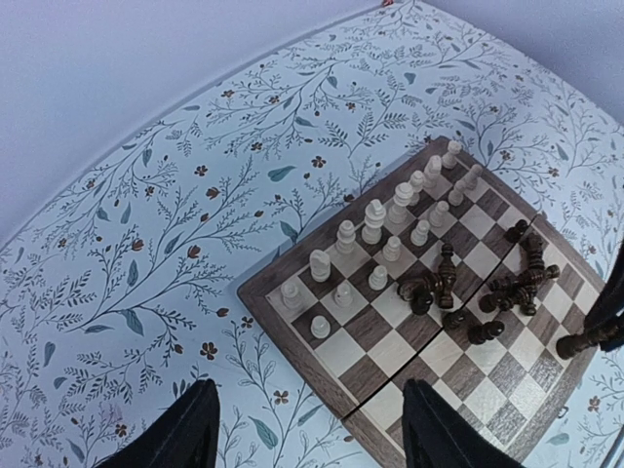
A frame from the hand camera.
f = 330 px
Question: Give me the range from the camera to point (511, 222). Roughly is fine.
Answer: I'd estimate 30 cm.

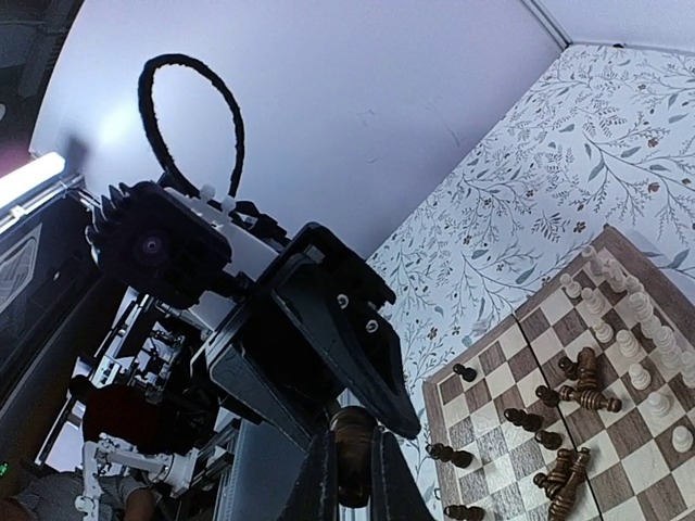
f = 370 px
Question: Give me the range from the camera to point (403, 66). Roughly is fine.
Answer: I'd estimate 70 cm.

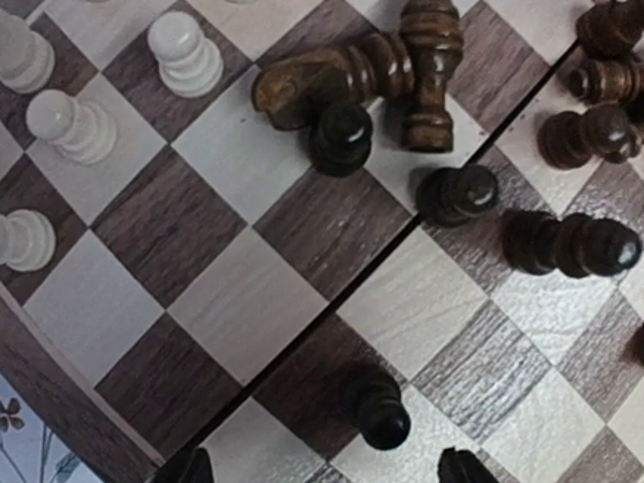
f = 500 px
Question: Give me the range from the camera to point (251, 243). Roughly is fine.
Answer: I'd estimate 12 cm.

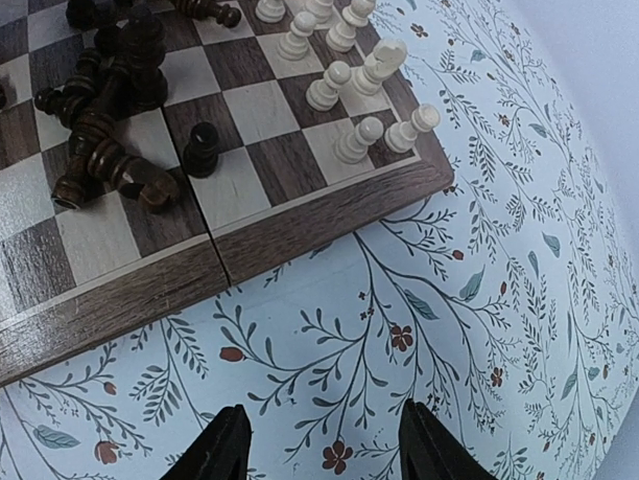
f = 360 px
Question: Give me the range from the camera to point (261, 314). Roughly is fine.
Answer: I'd estimate 17 cm.

